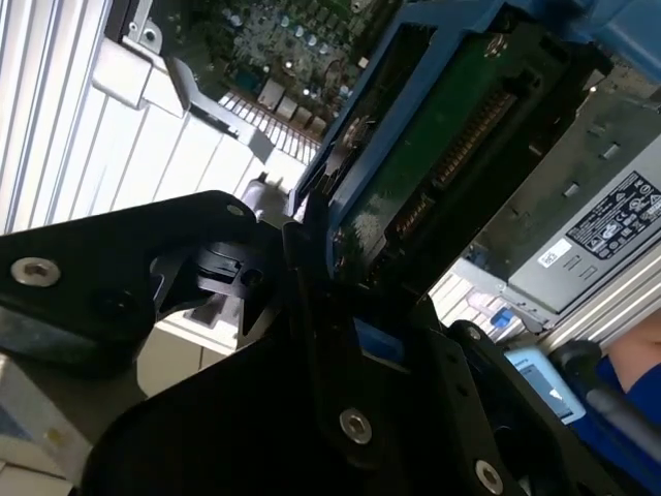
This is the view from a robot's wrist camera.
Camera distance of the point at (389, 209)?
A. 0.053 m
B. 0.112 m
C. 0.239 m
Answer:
B
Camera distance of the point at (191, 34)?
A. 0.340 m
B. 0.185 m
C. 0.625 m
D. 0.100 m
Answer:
A
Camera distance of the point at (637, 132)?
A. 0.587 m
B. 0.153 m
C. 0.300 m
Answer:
C
